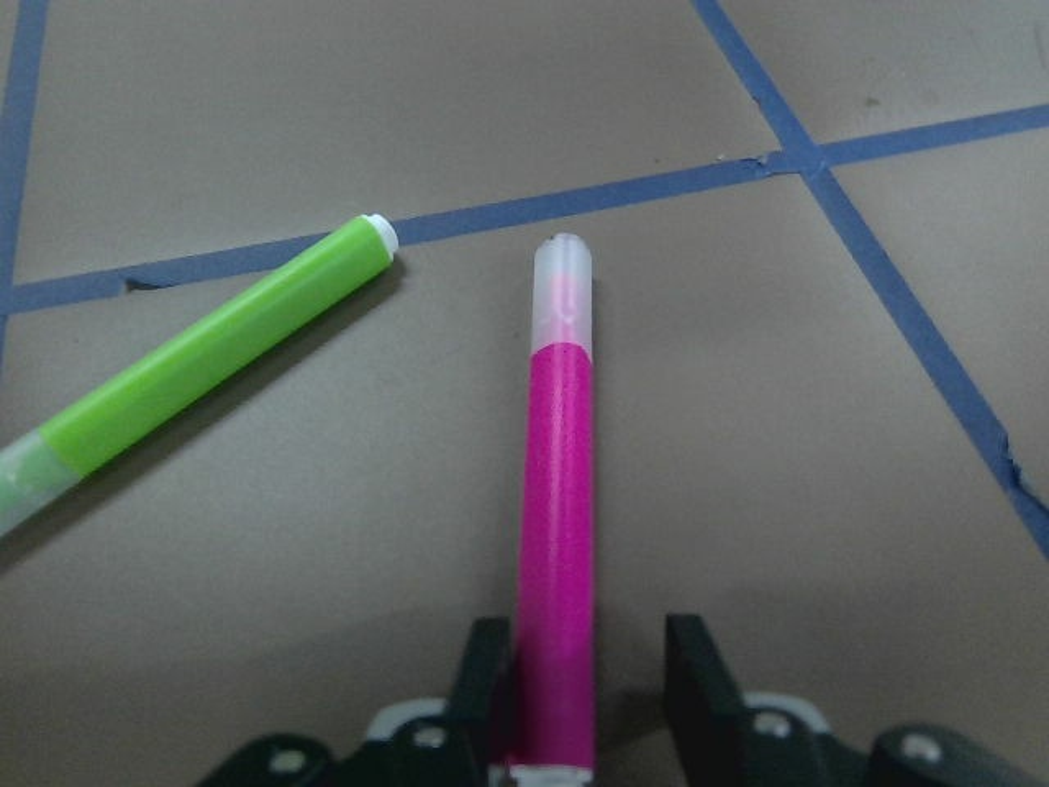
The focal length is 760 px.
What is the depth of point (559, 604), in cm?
14.8
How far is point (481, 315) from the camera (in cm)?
20.6
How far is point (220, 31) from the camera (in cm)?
27.2
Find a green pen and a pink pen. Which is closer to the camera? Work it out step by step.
Green pen: at (166, 381), depth ≈ 17.9 cm
Pink pen: at (554, 591), depth ≈ 14.9 cm
Comparison: 14.9 < 17.9
Answer: pink pen
